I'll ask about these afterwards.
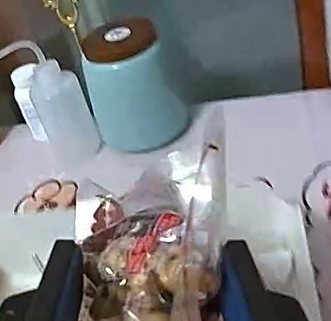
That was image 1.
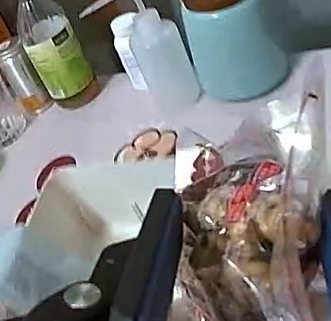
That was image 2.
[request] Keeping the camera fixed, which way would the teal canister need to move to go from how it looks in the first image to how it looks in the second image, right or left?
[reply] right
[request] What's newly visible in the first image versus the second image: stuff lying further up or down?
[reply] up
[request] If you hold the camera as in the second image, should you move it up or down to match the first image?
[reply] up
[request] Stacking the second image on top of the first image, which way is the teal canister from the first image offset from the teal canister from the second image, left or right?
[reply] left
